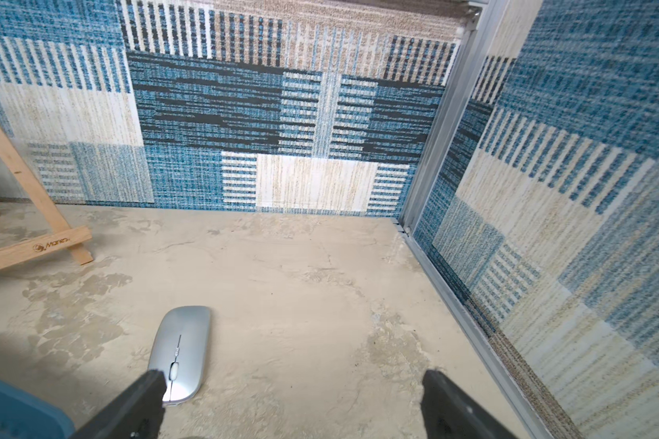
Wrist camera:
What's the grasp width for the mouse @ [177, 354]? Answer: About 59mm, judging by the image.
